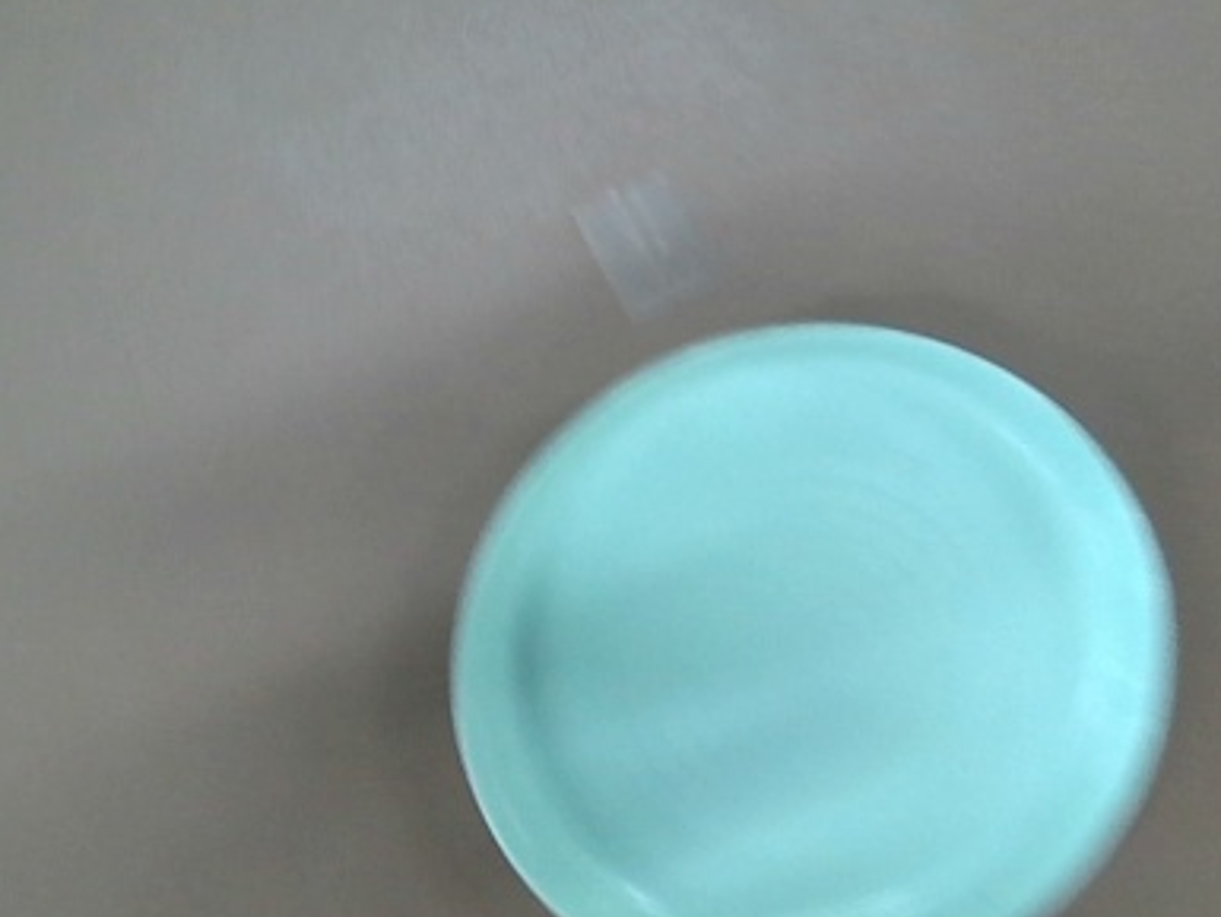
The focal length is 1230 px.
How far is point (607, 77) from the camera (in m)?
0.287
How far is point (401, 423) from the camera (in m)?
0.304
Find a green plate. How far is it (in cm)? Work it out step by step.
Location: (819, 664)
Opposite edges: (451, 667), (1175, 667)
Span in pixels = 1175 - 451 = 724 px
Physical span ≈ 18.5 cm
Depth = focal length · physical span / span in pixels = 1230 · 18.5 / 724 = 31.4 cm
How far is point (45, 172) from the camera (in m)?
0.285
